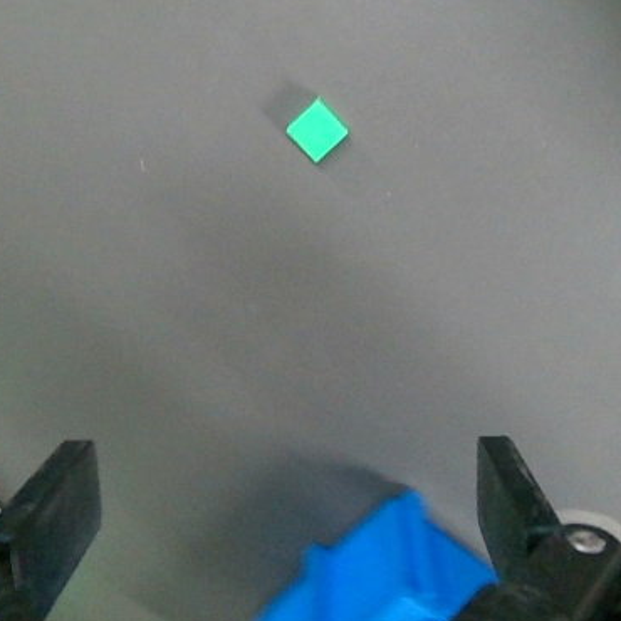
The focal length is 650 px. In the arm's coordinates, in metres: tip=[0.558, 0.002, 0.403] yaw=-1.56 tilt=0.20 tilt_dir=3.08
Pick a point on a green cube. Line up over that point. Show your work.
Green cube: at (316, 128)
Where the gripper would land: (324, 171)
Offset right in the picture ≈ -0.006 m
Offset up in the picture ≈ 0.041 m
Picture right, in the arm's axes = (cos(yaw), sin(yaw)) = (cos(-1.56), sin(-1.56)) = (0.011, -1.000)
Picture up, in the arm's axes = (-sin(yaw), cos(yaw)) = (1.000, 0.011)
Move = offset right × picture right + offset up × picture up = -0.006 × (0.011, -1.000) + 0.041 × (1.000, 0.011) = (0.041, 0.006) m
New position = tip + move = (0.558, 0.002) + (0.041, 0.006) = (0.599, 0.008) m
Length of the move = √(0.041² + 0.006²) = 0.041 m
Lined up to begin with (within 0.02 m)? 0.041 ≥ 0.02, so no
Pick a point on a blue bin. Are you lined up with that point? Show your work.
Blue bin: at (398, 573)
Where the gripper would land: (324, 171)
Offset right in the picture ≈ 0.059 m
Offset up in the picture ≈ -0.321 m
Picture right, in the arm's axes = (cos(yaw), sin(yaw)) = (cos(-1.56), sin(-1.56)) = (0.011, -1.000)
Picture up, in the arm's axes = (-sin(yaw), cos(yaw)) = (1.000, 0.011)
Move = offset right × picture right + offset up × picture up = 0.059 × (0.011, -1.000) + (-0.321) × (1.000, 0.011) = (-0.320, -0.063) m
New position = tip + move = (0.558, 0.002) + (-0.320, -0.063) = (0.238, -0.061) m
Length of the move = √((-0.320)² + (-0.063)²) = 0.326 m
Lined up (within 0.02 m)? 0.326 ≥ 0.02, so no
